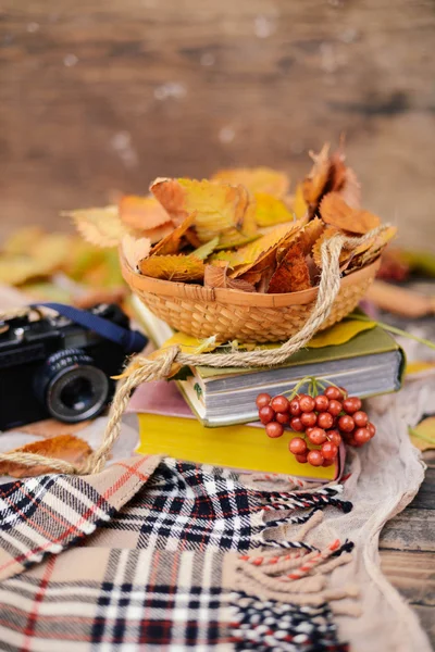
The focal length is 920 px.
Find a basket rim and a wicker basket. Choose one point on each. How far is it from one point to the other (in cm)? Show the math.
Basket rim: at (231, 293), depth ≈ 73.5 cm
Wicker basket: at (240, 305), depth ≈ 74.0 cm
Offset across the image ≈ 1.2 cm
Depth offset = 74.0 − 73.5 = 0.5 cm
Total distance = √(offset across the image² + depth offset²) = √(1.2² + 0.5²) = 1.3 cm
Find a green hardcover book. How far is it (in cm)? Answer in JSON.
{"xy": [323, 363], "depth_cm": 78.7}
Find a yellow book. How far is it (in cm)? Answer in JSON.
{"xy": [214, 442], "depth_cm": 79.3}
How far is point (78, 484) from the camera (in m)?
0.731
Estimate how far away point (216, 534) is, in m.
0.718
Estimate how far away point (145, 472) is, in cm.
75.6
